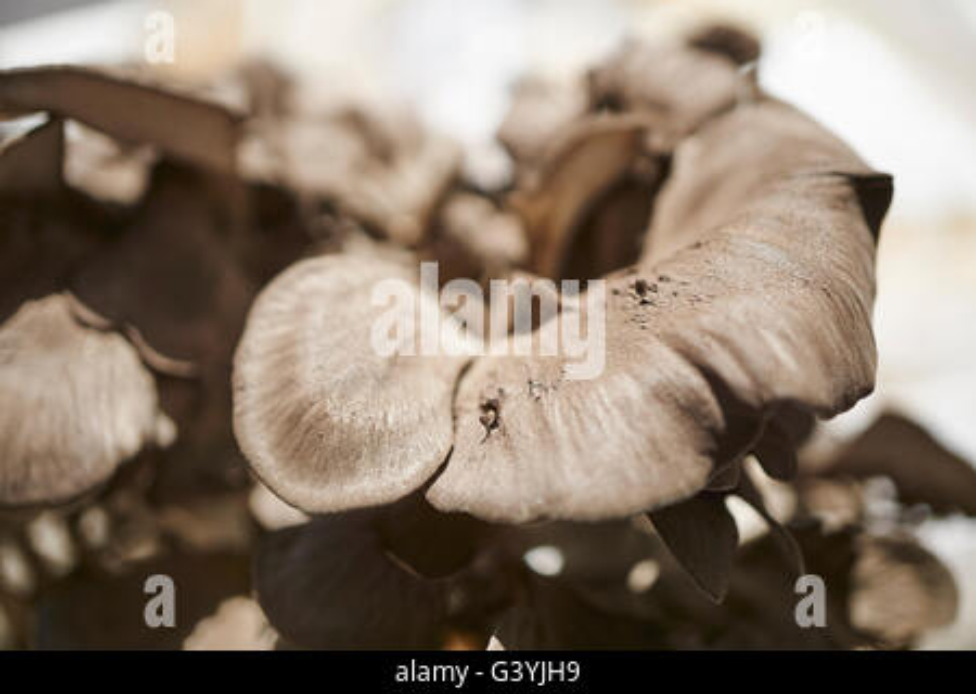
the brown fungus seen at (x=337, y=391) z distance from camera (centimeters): 19.3
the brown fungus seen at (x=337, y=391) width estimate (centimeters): 4.3
